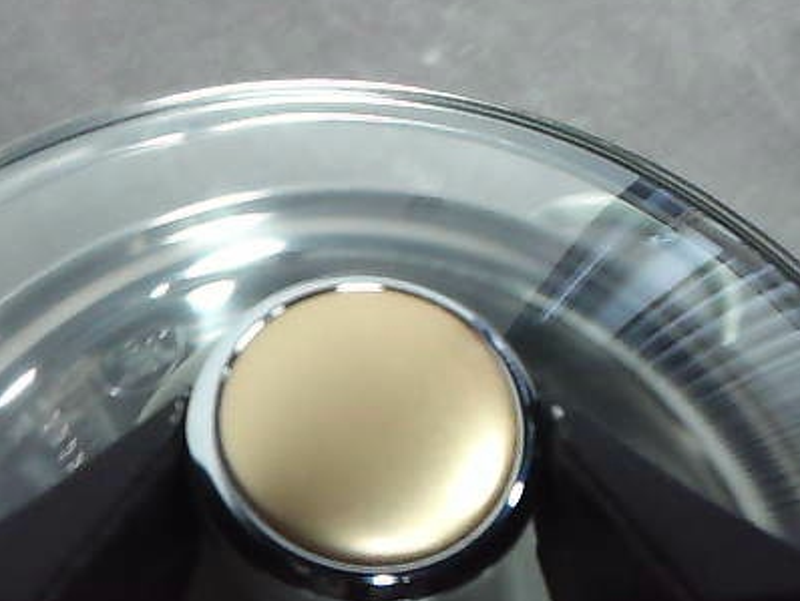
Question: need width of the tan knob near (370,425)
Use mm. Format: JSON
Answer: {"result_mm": 35}

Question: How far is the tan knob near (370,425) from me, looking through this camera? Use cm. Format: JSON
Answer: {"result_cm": 10.4}

